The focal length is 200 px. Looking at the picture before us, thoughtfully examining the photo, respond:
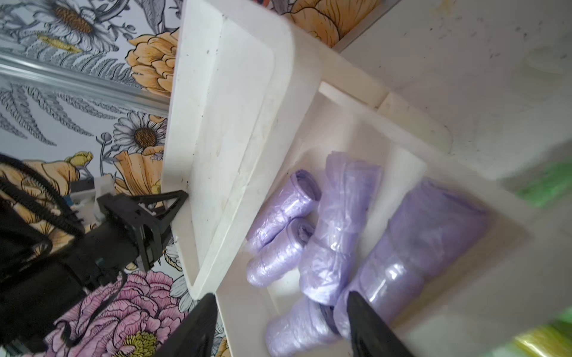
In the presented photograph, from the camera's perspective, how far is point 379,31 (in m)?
0.327

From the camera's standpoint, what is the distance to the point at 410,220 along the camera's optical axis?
0.107 metres

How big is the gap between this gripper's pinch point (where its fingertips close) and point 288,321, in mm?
118

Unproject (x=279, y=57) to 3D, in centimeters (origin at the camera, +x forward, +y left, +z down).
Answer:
(10.5, 0.1, -6.3)

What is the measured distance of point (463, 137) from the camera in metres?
0.236

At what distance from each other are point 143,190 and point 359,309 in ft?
1.914

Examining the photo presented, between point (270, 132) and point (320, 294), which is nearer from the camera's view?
point (270, 132)

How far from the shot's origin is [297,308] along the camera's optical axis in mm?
181

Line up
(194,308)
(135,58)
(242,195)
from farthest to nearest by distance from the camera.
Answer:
(135,58), (242,195), (194,308)

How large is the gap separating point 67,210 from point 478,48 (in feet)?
1.688

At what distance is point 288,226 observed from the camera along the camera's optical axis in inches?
7.35

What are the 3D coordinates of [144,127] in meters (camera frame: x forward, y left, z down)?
(0.540, 0.369, -0.149)

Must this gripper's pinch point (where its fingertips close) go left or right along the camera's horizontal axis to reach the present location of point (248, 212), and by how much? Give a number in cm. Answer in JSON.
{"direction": "left", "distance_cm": 2.5}

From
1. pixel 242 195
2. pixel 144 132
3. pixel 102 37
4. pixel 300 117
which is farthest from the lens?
pixel 144 132

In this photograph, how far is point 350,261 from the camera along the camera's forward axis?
144 mm

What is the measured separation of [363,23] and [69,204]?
0.527 meters

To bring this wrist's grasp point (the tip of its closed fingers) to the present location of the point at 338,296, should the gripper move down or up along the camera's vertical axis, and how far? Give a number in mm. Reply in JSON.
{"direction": "down", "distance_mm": 26}

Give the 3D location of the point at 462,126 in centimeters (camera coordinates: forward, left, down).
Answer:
(23.7, -21.5, -6.7)

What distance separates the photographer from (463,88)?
0.783ft

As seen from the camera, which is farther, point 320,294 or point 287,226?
point 287,226

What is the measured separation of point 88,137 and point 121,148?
0.065 m

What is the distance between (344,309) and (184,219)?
245mm

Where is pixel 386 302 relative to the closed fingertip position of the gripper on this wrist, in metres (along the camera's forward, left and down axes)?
(0.018, -0.059, 0.011)

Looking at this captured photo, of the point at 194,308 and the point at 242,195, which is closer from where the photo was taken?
the point at 194,308

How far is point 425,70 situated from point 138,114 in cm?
64.0

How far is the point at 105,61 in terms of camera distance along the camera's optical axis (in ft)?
1.384

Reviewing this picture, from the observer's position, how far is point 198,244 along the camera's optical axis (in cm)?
26.0
